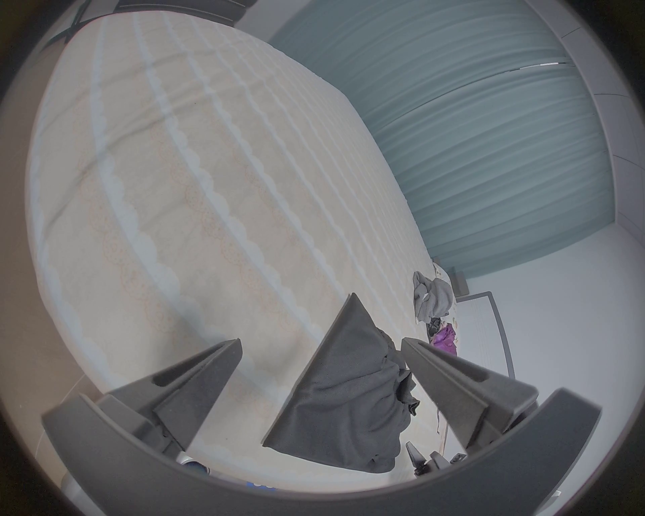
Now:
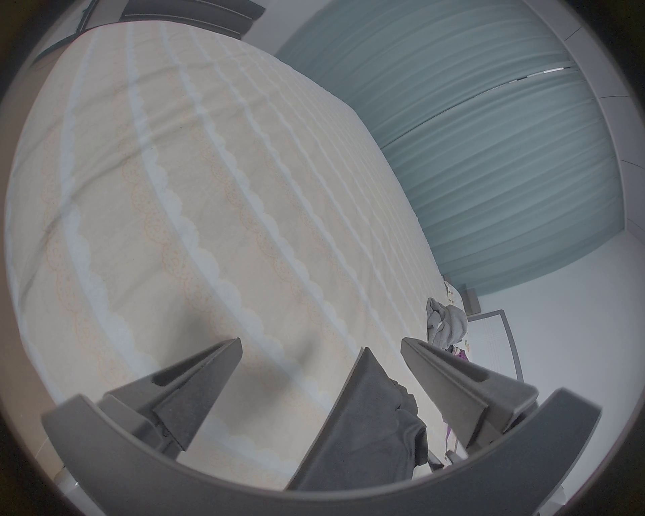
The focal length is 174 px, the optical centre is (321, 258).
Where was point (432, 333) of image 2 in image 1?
[419, 302]
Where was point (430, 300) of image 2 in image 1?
[417, 273]
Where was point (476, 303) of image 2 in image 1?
[465, 286]
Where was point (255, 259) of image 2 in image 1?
[257, 205]
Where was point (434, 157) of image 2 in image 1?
[424, 142]
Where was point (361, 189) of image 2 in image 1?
[349, 166]
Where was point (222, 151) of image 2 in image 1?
[229, 123]
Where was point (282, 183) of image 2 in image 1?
[278, 152]
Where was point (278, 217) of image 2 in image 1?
[276, 177]
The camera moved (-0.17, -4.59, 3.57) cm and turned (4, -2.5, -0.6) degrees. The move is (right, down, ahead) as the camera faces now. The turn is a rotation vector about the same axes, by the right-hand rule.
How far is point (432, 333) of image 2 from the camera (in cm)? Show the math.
In image 1: (419, 302)
Lens distortion: too large to triangulate
Depth by eye ≈ 45.2 cm
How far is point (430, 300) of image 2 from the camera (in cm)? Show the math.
In image 1: (417, 273)
Lens distortion: too large to triangulate
Depth by eye ≈ 56.5 cm
